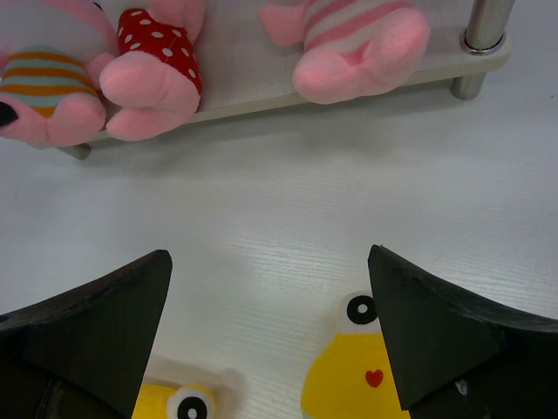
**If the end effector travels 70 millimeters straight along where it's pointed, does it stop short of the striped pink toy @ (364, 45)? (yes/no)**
yes

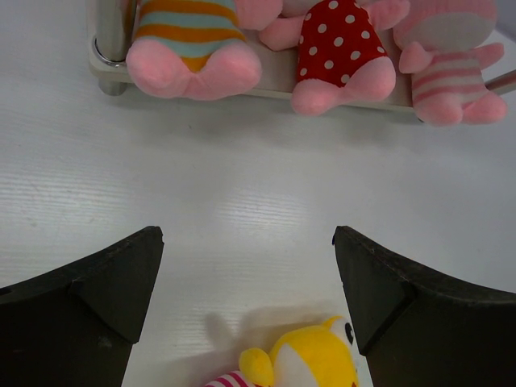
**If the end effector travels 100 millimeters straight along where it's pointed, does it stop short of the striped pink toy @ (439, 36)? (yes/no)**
yes

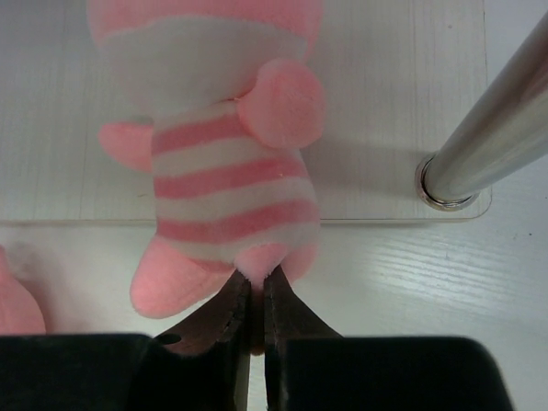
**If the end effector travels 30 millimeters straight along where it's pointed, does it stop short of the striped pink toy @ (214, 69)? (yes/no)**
yes

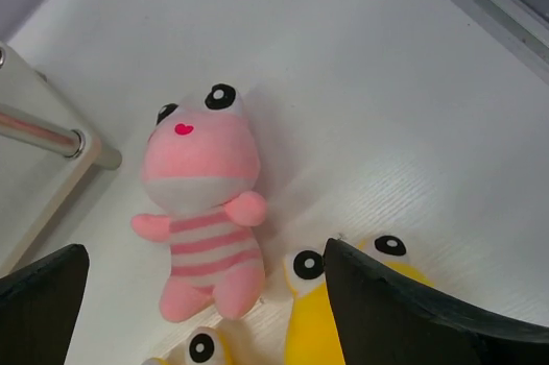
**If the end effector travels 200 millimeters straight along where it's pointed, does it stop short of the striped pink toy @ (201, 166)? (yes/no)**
no

